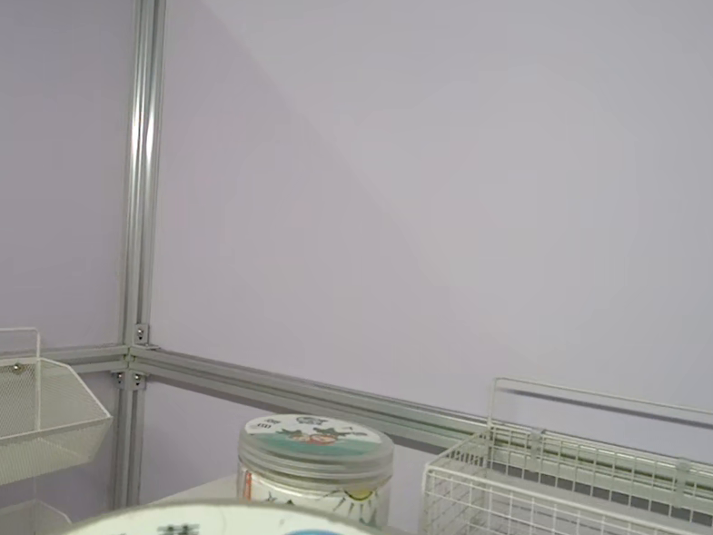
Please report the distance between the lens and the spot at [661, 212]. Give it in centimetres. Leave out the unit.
56.2

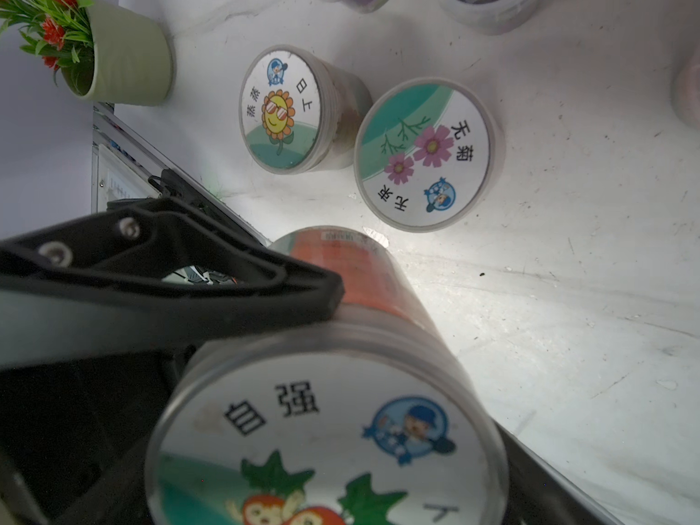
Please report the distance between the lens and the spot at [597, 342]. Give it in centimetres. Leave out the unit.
24.9

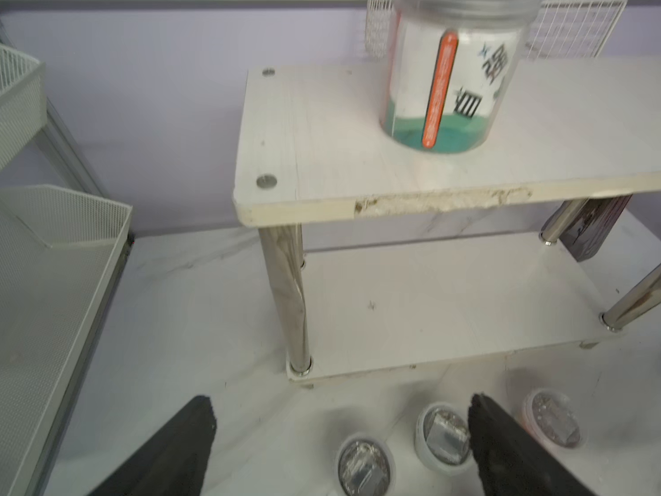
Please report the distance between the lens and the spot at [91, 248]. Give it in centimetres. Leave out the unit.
44.1

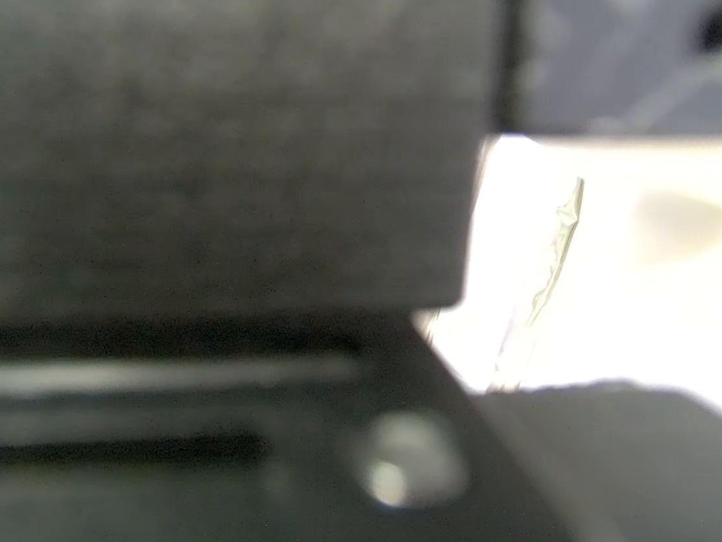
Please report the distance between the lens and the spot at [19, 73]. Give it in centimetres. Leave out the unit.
2.0

